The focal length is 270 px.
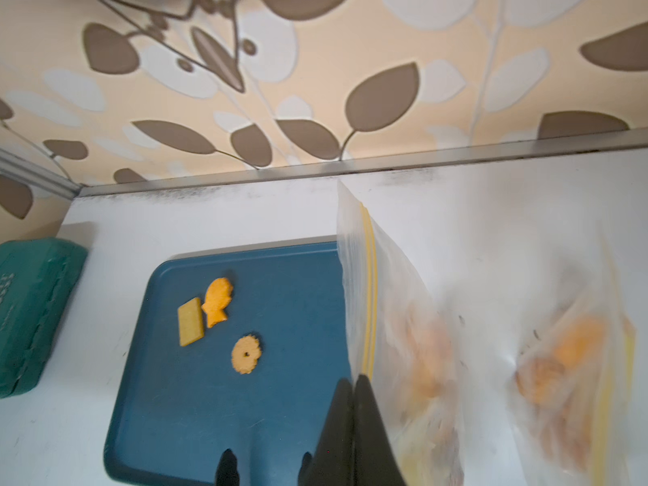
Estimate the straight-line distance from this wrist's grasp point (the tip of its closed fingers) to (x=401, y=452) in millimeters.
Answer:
39

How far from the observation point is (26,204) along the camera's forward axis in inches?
25.62

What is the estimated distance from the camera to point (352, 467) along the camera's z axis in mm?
67

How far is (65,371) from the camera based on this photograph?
19.24 inches

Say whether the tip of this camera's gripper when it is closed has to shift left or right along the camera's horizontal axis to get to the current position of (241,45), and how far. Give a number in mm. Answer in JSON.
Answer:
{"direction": "left", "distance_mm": 94}

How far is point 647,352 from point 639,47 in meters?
0.255

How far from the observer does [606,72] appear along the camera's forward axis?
23.8 cm

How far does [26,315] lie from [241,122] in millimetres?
466

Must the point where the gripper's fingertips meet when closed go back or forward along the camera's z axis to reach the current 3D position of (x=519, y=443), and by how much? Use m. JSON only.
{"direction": "forward", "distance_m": 0.139}

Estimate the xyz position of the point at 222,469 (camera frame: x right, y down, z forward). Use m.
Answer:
(-0.107, 0.227, 0.308)

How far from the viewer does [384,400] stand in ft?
0.343

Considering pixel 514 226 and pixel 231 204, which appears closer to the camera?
pixel 514 226

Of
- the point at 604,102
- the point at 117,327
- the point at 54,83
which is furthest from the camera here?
the point at 117,327

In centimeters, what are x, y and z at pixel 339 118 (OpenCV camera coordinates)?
(2.2, -15.1, 35.2)

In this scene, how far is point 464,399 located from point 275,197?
356mm

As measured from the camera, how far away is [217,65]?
0.316m

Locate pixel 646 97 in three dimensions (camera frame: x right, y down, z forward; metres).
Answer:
(0.335, -0.141, 0.249)

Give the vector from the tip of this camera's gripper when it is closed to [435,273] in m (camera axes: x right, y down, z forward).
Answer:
(0.123, -0.016, 0.214)

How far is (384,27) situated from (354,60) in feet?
0.138

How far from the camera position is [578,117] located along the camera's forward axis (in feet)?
0.925

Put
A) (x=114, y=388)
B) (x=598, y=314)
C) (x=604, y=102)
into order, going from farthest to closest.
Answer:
(x=114, y=388), (x=604, y=102), (x=598, y=314)

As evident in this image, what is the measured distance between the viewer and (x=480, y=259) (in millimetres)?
295

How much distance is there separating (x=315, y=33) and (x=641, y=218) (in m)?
0.374

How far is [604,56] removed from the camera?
22.6cm

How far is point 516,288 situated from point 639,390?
119mm

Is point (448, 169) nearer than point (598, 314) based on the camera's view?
No
